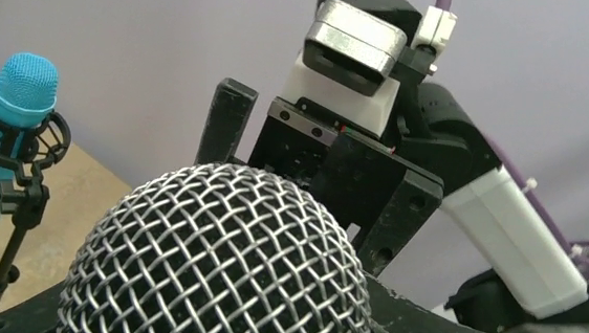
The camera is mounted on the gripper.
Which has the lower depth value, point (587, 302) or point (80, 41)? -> Point (587, 302)
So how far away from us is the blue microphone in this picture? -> 35.0 cm
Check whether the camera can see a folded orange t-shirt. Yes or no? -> No
